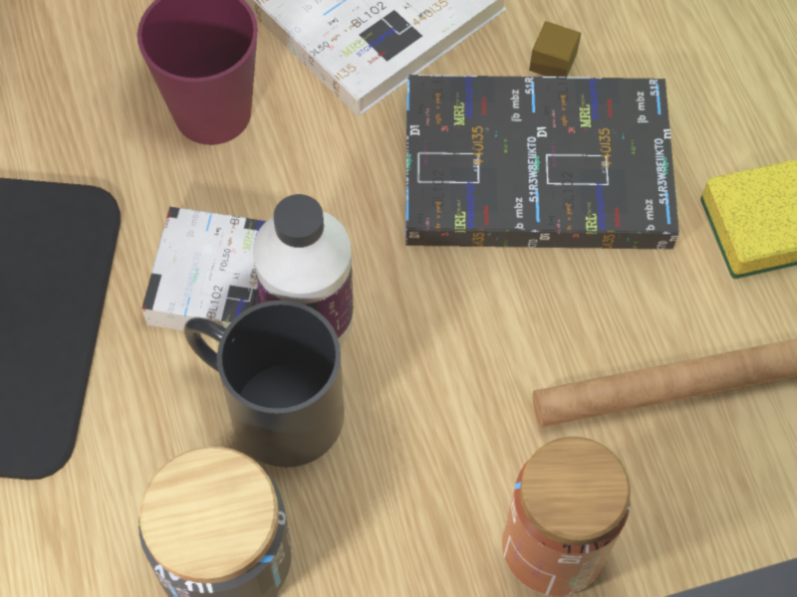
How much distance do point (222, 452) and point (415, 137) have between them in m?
0.298

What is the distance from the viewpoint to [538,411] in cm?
92.6

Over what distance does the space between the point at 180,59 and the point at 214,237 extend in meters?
0.146

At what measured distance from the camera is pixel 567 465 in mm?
798

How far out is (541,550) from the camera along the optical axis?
2.653ft

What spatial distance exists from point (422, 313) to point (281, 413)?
171 mm

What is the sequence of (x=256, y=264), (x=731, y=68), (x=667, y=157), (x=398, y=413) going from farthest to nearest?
(x=731, y=68)
(x=667, y=157)
(x=398, y=413)
(x=256, y=264)

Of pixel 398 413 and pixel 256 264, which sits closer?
pixel 256 264

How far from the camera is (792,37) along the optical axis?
1.080 meters

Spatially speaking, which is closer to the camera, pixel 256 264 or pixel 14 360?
pixel 256 264

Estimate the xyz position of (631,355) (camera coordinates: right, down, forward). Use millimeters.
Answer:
(158, 39, 960)

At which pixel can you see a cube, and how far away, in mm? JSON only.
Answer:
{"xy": [554, 51], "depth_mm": 1037}

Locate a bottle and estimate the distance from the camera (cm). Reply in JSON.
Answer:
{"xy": [306, 261], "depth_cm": 85.7}

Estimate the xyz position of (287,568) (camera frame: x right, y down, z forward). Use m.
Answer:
(-0.069, 0.168, 0.876)

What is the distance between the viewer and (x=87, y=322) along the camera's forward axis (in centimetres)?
95.5

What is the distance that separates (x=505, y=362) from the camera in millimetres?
956

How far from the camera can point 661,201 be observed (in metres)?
0.986

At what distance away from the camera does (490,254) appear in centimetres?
99.4

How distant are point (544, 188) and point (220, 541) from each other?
351mm
